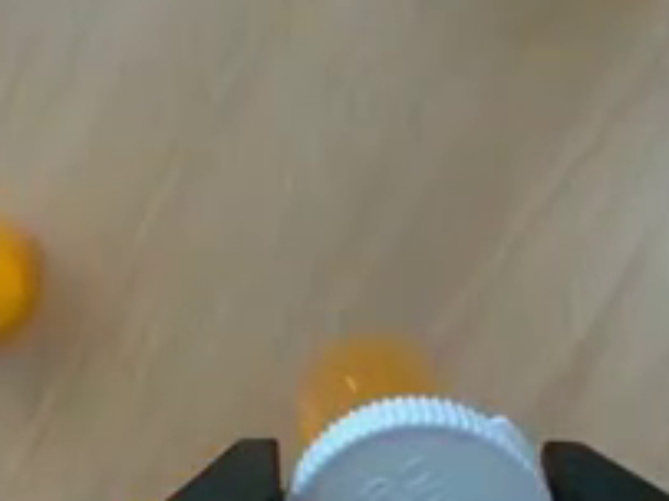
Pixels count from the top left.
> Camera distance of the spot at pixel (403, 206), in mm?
around 166 mm
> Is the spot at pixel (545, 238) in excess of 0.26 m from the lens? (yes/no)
no
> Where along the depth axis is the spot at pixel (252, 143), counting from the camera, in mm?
around 168 mm
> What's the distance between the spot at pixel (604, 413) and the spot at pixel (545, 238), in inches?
around 1.1 in
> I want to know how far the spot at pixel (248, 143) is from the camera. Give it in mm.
around 168 mm
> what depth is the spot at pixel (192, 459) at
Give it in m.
around 0.161 m
